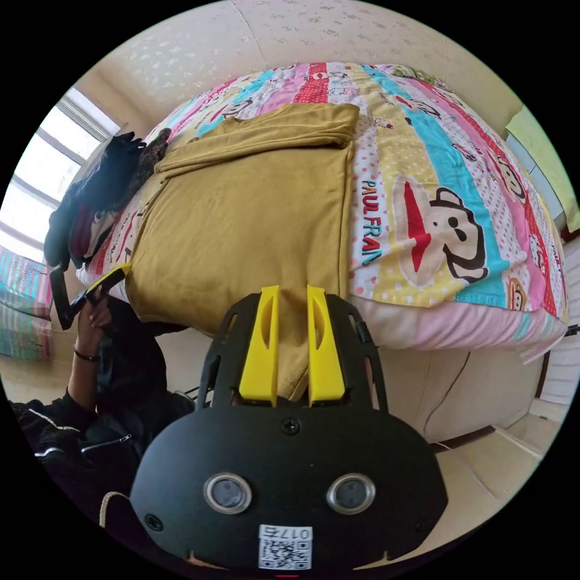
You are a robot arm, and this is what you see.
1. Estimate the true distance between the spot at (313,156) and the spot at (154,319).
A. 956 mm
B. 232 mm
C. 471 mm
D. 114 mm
C
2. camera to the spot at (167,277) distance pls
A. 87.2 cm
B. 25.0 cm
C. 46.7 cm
B
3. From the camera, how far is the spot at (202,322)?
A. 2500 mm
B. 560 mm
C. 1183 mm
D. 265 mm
D
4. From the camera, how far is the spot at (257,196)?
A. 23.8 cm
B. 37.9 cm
A
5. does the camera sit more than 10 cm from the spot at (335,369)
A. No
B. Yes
A
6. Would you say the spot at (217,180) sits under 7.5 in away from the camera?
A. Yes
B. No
B
